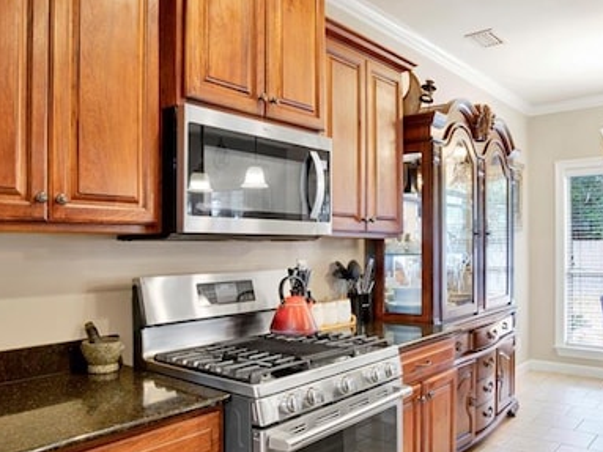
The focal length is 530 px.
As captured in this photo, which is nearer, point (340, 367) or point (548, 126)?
point (340, 367)

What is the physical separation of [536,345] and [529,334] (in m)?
0.13

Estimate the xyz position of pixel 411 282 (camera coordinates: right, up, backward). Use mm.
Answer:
(671, -348, -3208)

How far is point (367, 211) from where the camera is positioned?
9.22 ft

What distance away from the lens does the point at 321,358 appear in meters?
1.92

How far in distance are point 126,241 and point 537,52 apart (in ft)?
11.8

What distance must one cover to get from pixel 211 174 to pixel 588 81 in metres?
4.39

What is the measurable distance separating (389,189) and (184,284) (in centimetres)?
136

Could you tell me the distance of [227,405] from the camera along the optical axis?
1625mm

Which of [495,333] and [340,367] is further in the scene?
[495,333]

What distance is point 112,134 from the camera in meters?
1.73

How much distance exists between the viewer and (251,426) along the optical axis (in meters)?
1.57

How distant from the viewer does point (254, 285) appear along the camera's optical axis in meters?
2.41

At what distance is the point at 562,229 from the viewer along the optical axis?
18.3ft

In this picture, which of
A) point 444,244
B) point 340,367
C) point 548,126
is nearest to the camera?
point 340,367

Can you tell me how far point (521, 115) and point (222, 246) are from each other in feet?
14.7

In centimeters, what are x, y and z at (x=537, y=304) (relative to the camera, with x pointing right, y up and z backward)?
(255, -85, -567)

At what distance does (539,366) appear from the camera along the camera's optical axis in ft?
18.5

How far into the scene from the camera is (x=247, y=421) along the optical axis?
5.16 feet

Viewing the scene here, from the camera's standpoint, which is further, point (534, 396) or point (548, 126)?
point (548, 126)

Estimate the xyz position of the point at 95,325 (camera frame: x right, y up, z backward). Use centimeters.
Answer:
(-76, -37, -196)

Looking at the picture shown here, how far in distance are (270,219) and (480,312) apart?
81.0 inches

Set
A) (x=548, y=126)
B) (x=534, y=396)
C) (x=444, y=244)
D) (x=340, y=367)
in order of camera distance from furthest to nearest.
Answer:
(x=548, y=126)
(x=534, y=396)
(x=444, y=244)
(x=340, y=367)
